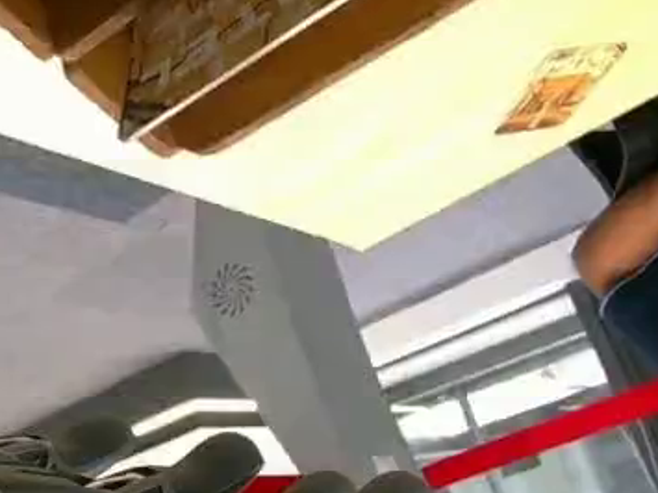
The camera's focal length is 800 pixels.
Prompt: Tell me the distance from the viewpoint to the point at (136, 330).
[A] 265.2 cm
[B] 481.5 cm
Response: A

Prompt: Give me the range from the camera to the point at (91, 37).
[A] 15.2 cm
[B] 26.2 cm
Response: A

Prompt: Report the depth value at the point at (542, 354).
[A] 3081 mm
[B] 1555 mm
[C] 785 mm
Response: A

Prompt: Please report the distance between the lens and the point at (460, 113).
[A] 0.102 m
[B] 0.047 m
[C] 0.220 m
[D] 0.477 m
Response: D

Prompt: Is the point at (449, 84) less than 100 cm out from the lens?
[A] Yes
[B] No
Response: A

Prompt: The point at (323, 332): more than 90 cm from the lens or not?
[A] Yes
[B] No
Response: A

